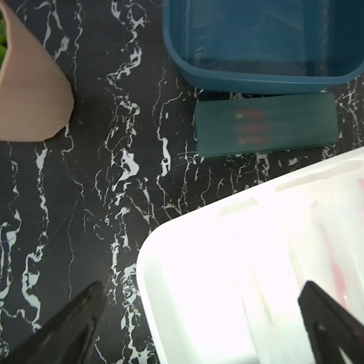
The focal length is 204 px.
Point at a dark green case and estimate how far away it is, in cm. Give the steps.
Pixel: (265, 125)
Endpoints: (196, 130), (337, 119)
Apparent size = sqrt((337 - 196)^2 + (130 - 119)^2) = 141 px
Real size ≈ 19.4 cm
Distance from the camera = focal length * real size / apparent size = 204 * 19.4 / 141 = 28.1 cm
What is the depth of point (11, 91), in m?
0.18
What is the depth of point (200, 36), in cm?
30.3
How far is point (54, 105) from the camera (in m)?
0.25
